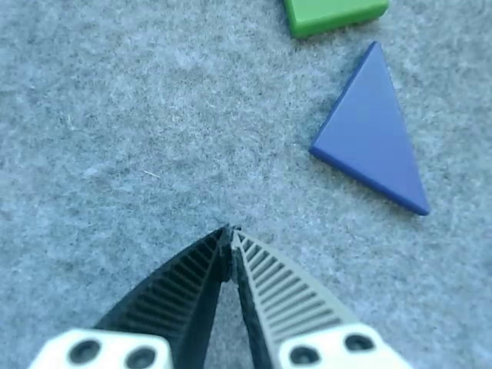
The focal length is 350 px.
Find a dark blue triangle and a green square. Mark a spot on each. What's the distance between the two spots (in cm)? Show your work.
Dark blue triangle: at (374, 137), depth: about 12.1 cm
Green square: at (334, 14), depth: about 12.5 cm
Gap in the image plane: about 4.7 cm
Depth gap = 12.5 - 12.1 = 0.4 cm
Total distance = sqrt(gap in the image plane^2 + depth gap^2) = sqrt(4.7^2 + 0.4^2) = 4.7 cm
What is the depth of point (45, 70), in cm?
13.9
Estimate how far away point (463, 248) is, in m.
0.126
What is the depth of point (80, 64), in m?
0.138
